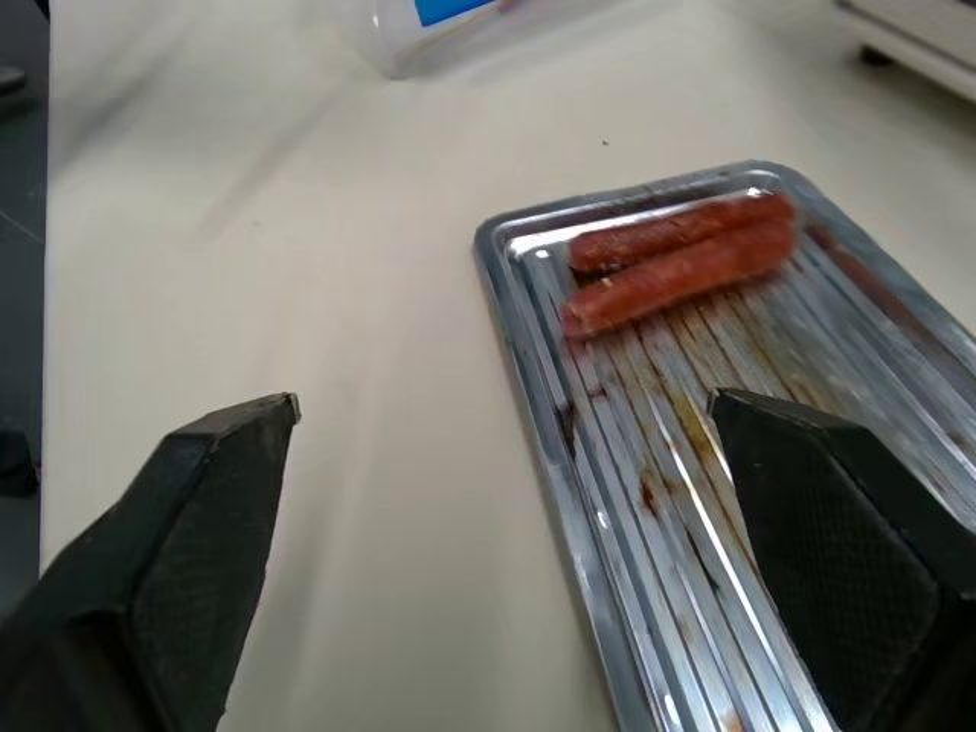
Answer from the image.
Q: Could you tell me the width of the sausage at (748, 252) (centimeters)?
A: about 1.7 cm
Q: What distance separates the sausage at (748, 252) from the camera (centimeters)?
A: about 21.1 cm
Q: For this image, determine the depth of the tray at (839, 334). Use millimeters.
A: about 206 mm
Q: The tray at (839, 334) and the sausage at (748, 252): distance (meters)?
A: about 0.042 m
